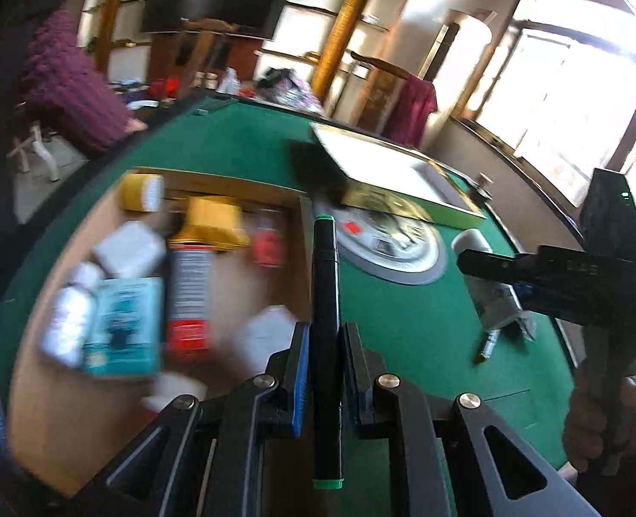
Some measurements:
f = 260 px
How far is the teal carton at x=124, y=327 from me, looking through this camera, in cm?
Maybe 13.6 centimeters.
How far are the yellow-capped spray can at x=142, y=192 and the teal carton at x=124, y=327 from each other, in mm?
140 millimeters or so.
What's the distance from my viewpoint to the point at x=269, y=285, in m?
Close to 0.224 meters.
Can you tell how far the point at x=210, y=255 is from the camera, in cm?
19.1 centimeters, roughly.
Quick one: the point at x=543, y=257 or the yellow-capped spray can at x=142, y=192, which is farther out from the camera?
The yellow-capped spray can at x=142, y=192, it's more distant.
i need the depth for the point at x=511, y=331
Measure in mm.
Somewhere near 293 millimeters.
